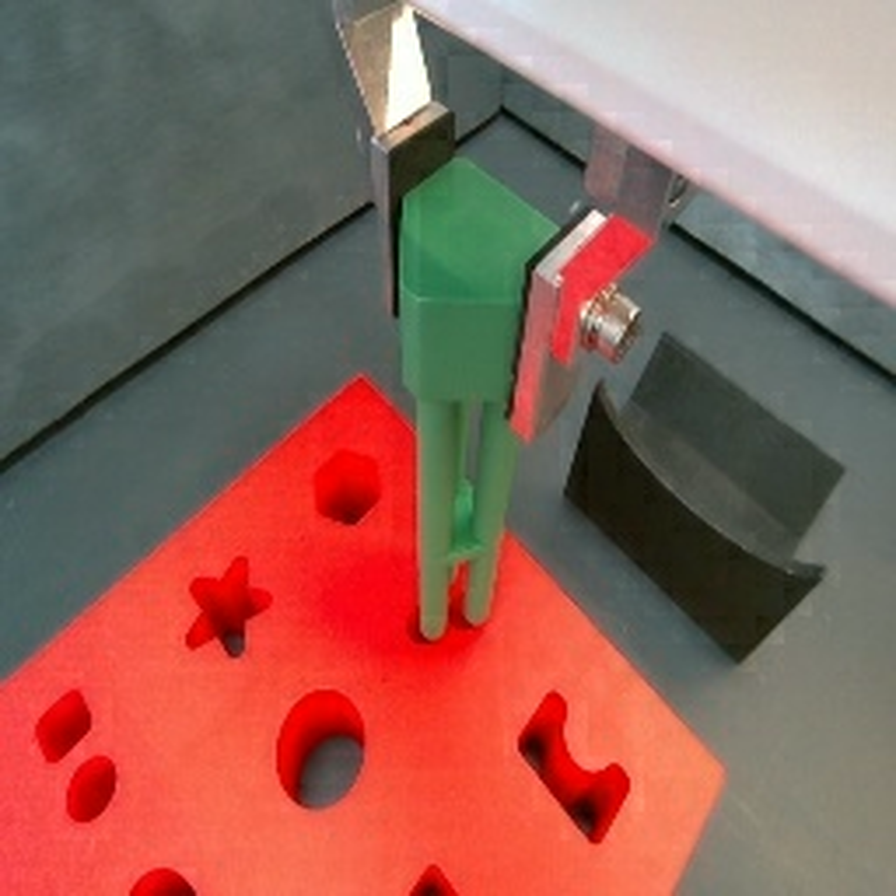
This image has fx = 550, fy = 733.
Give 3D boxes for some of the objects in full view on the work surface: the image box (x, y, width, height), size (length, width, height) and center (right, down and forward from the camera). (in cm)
1. black curved block: [567, 336, 277, 322], [11.5, 10.3, 6.4], [14.8, 0.9, 31.4] cm

